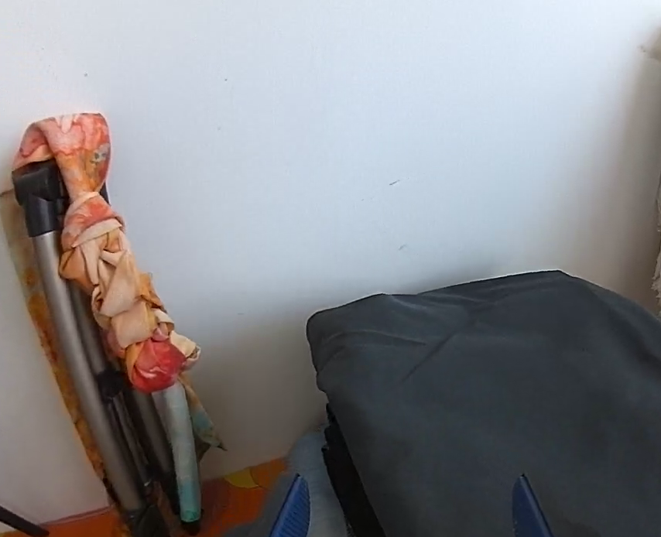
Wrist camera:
Question: I want the one farther from the camera, the surface at column 345, row 101 or the surface at column 433, row 199.
Answer: The surface at column 433, row 199 lies farther out.

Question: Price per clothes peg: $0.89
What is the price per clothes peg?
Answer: $0.89 per peg

Question: Along the viewing direction, how far away is the spot at pixel column 537, row 434?
Answer: The depth is 22.9cm.

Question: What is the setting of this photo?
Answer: It looks like an indoor spot beside a plain white wall, with a colourful orange surface at the bottom left.

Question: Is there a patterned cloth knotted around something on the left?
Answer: Yes, a colourful patterned cloth is knotted around some folded metal poles.

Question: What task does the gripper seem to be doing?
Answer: It seems to be handling or reaching for a pile of folded cloth.

